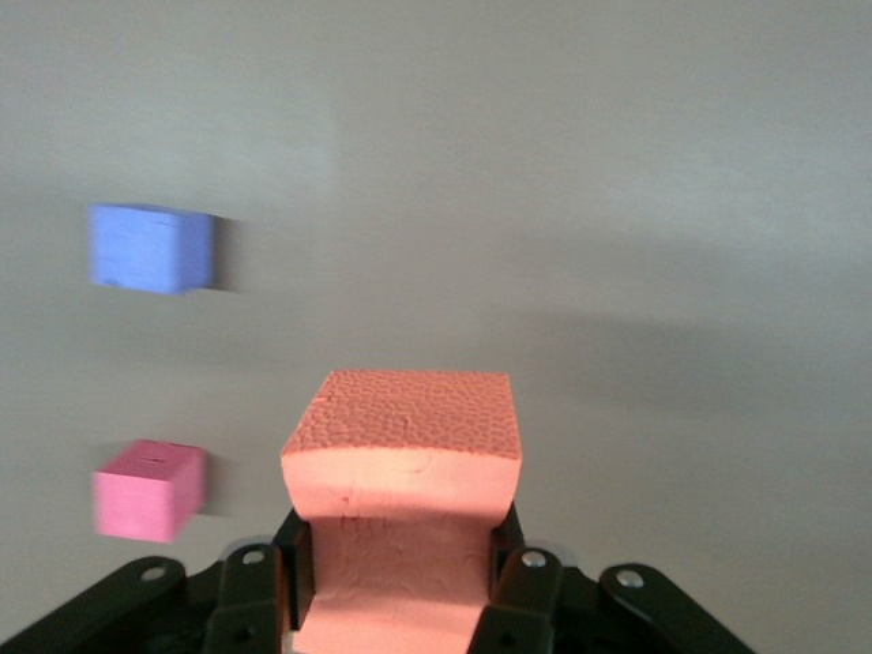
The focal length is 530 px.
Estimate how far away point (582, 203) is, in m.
0.422
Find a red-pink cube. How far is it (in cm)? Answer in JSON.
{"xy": [150, 489], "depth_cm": 42.8}
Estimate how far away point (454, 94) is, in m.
0.404
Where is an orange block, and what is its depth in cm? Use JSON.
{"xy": [403, 465], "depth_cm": 13.3}
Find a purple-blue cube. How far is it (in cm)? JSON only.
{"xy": [150, 248], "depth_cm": 38.0}
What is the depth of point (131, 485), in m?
0.428
